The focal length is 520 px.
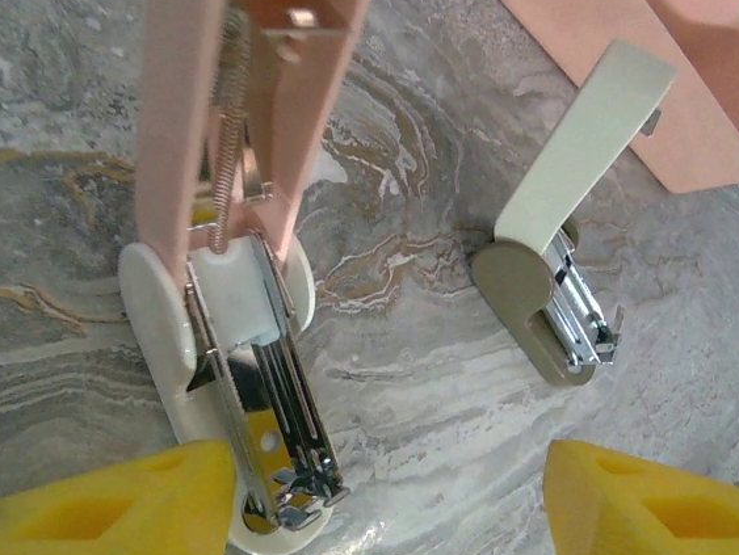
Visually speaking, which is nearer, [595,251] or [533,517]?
[533,517]

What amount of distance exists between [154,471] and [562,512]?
65mm

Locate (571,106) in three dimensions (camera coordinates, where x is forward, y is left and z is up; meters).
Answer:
(0.113, -0.045, 0.038)

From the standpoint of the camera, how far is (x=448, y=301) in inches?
6.07

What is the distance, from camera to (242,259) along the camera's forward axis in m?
0.095

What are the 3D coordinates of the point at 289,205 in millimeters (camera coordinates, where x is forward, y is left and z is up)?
(91, 14, 13)

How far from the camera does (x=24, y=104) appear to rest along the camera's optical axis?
3.86 inches

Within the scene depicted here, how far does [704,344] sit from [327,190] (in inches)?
8.94

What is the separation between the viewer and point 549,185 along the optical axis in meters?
0.127

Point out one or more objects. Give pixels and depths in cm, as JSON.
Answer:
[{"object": "opened pink stapler", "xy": [238, 356], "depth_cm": 9.3}, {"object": "cream stapler", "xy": [553, 277], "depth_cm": 14.6}]

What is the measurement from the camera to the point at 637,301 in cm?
22.5

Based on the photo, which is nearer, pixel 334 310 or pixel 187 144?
pixel 187 144

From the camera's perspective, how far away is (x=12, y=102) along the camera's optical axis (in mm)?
97

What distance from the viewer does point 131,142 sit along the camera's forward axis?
0.108 m

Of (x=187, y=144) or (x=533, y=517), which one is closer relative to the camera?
(x=187, y=144)

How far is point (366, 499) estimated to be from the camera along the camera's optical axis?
123 mm

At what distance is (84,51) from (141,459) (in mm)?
83

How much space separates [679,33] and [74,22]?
0.340 m
